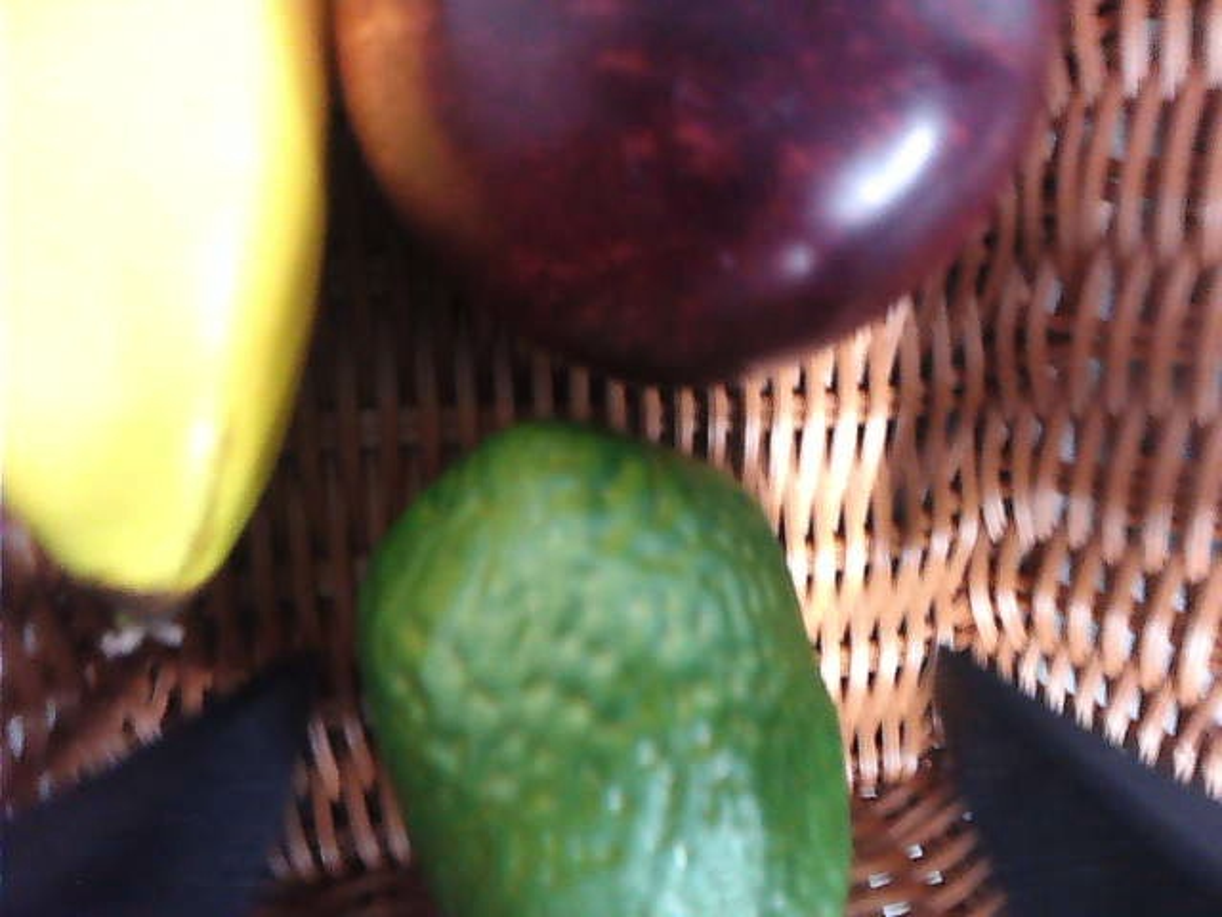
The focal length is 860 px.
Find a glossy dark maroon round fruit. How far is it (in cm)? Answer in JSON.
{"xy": [709, 172], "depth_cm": 7.5}
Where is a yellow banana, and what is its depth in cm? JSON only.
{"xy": [153, 287], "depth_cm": 8.5}
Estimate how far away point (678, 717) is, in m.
0.09
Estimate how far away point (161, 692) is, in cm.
13.7
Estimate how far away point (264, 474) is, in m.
0.10
